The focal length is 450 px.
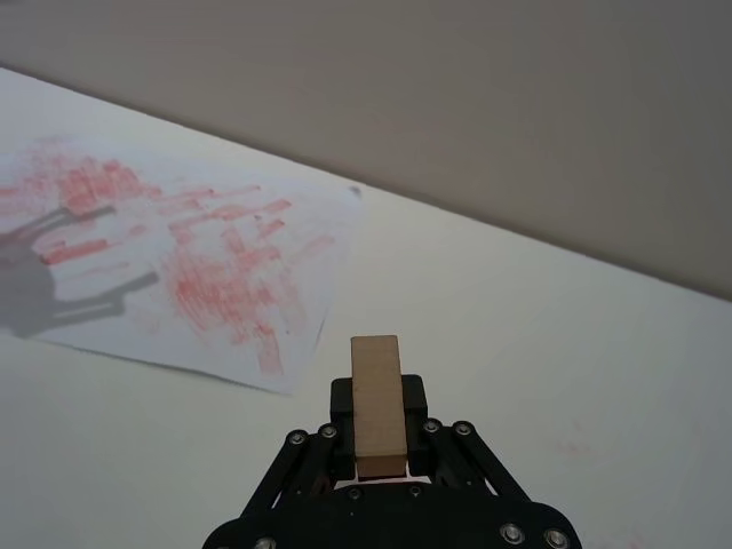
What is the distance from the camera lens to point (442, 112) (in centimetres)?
33.7

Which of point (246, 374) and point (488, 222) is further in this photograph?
point (488, 222)

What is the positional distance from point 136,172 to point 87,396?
20.4cm

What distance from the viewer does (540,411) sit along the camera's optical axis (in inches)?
10.48

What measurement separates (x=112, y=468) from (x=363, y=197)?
260 millimetres

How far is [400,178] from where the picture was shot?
15.39 inches

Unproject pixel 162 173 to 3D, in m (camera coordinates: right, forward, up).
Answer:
(-0.171, 0.376, 0.085)

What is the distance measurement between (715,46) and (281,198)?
11.72 inches

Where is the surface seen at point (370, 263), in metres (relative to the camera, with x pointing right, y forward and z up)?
(0.003, 0.333, 0.008)

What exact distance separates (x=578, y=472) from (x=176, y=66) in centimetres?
44.2

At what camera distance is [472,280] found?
0.330 m

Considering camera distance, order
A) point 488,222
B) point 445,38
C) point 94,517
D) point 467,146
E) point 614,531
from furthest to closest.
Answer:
point 488,222
point 467,146
point 445,38
point 614,531
point 94,517

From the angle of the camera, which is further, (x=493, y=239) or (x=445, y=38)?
(x=493, y=239)

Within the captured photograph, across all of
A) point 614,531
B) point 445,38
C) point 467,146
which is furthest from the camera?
point 467,146

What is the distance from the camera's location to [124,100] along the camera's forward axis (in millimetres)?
450

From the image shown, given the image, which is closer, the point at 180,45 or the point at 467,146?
the point at 467,146

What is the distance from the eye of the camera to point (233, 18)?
35.5 centimetres

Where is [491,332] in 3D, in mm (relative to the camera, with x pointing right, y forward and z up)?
(83, 301, -39)

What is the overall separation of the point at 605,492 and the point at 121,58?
513 millimetres

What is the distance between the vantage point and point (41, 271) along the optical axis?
0.300 m

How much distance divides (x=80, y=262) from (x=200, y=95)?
0.194 meters

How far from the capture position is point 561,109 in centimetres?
30.2

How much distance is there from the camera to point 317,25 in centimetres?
33.2
